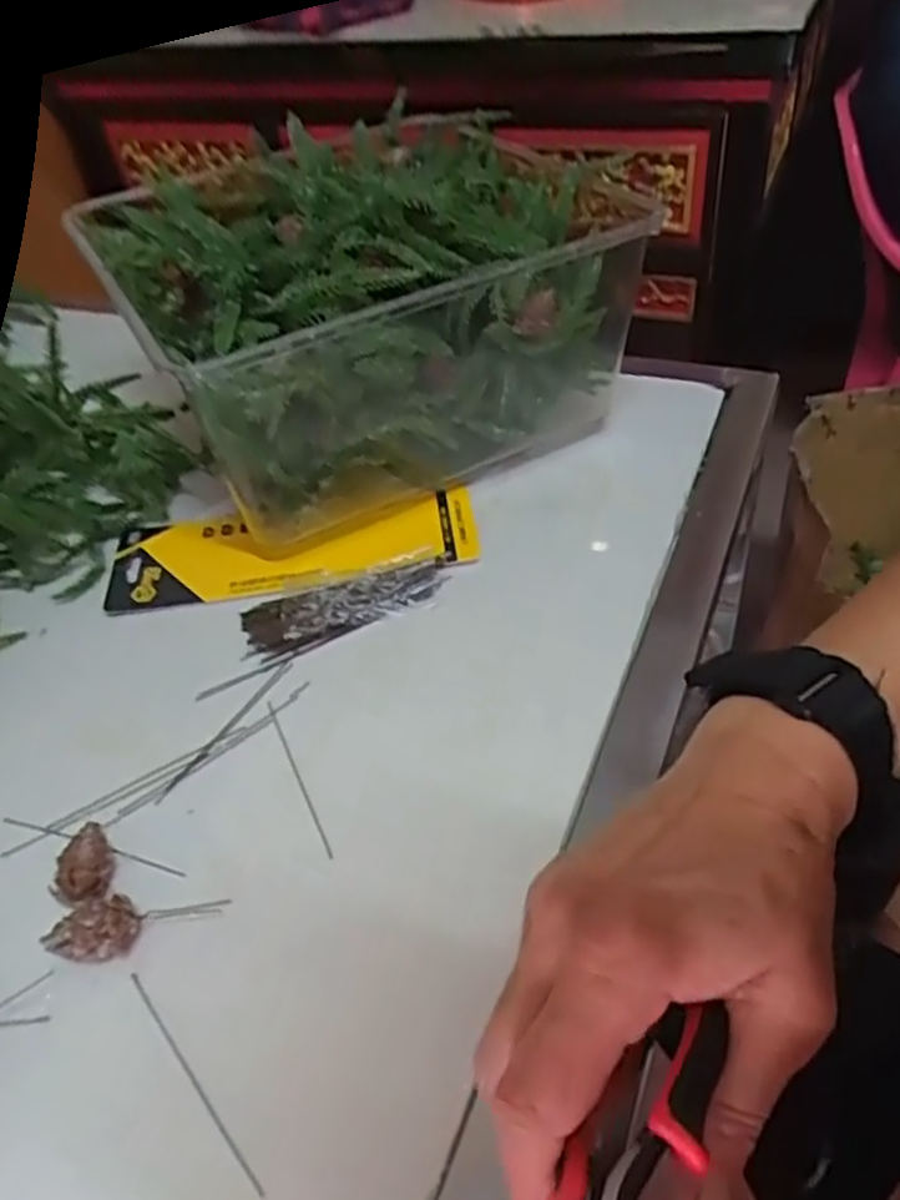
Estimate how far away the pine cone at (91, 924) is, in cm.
35.2
